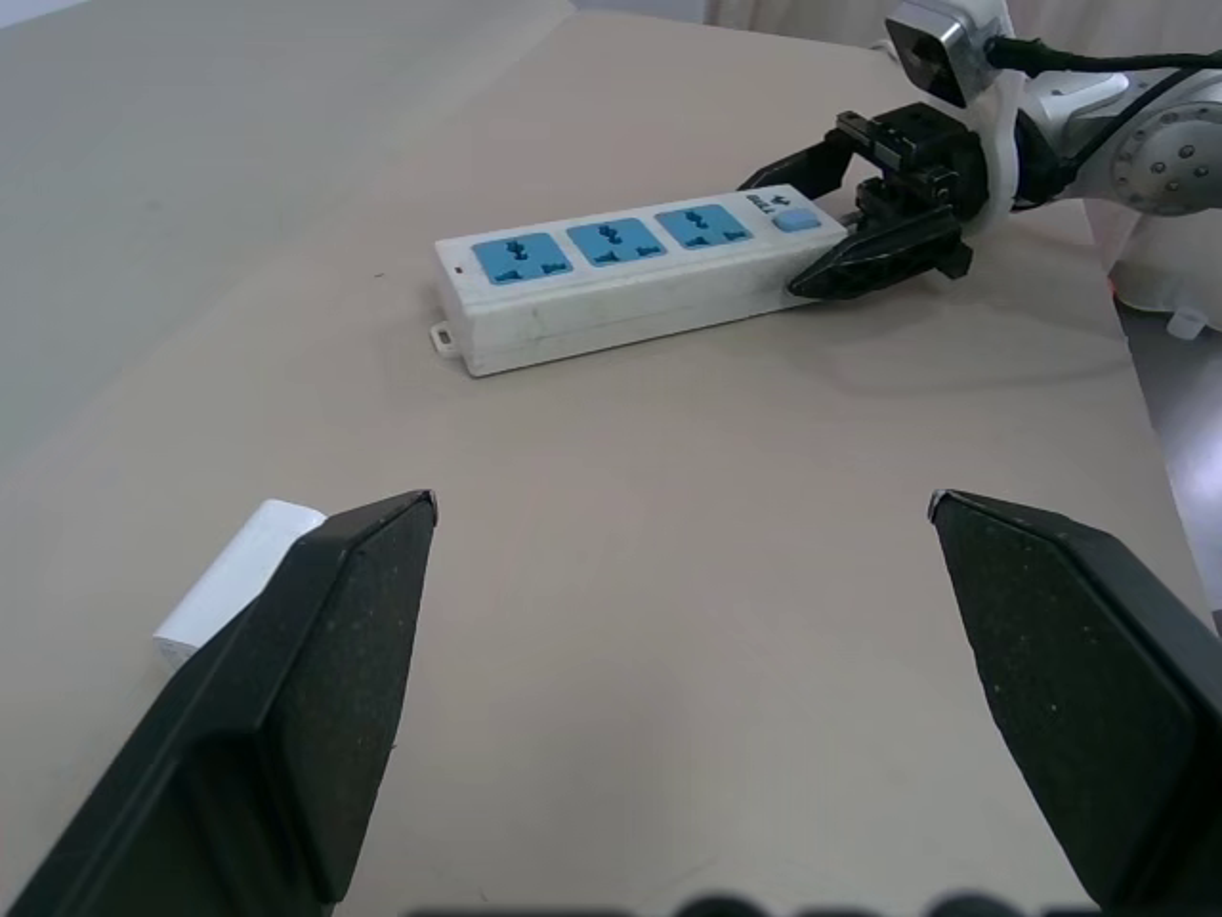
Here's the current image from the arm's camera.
- length the power strip please
1. 11.0 centimeters 2. 16.5 centimeters 3. 4.9 centimeters 4. 7.3 centimeters
- 2. 16.5 centimeters
- Work out how far the charger is from the camera's viewpoint.
1. 2.3 centimeters 2. 9.4 centimeters 3. 4.6 centimeters 4. 19.0 centimeters
- 4. 19.0 centimeters
- What distance separates the power strip from the camera?
1. 29.5 centimeters 2. 14.4 centimeters
- 1. 29.5 centimeters
